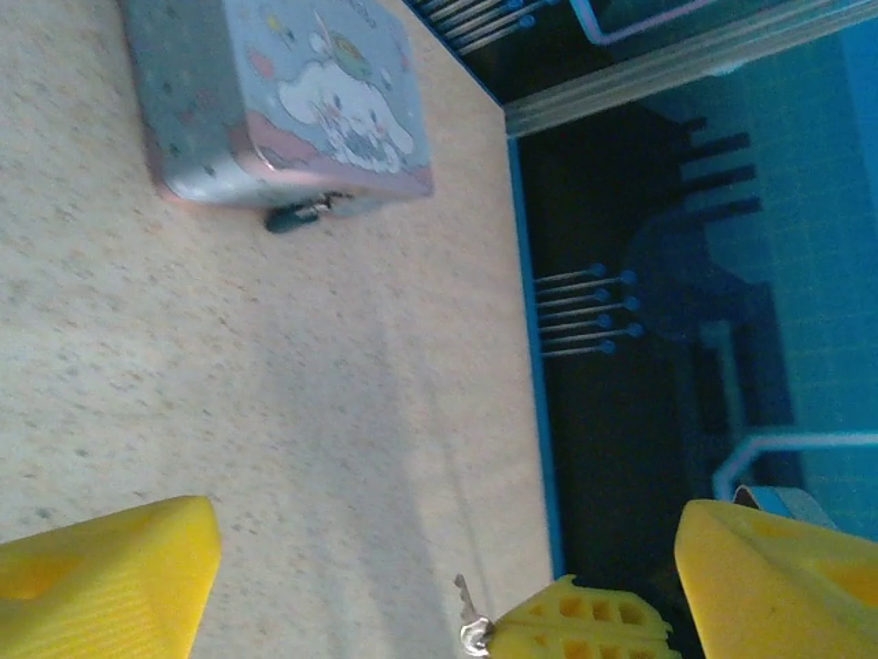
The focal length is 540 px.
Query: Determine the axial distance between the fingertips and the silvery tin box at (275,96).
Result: about 208mm
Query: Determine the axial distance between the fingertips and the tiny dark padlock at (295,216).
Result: about 258mm
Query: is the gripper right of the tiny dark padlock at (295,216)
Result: yes
